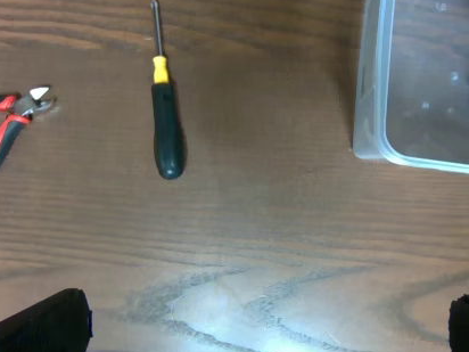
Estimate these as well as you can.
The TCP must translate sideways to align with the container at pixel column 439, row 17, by 15 cm to the right.
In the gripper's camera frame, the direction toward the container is up.
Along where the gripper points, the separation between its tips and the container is 28 cm.
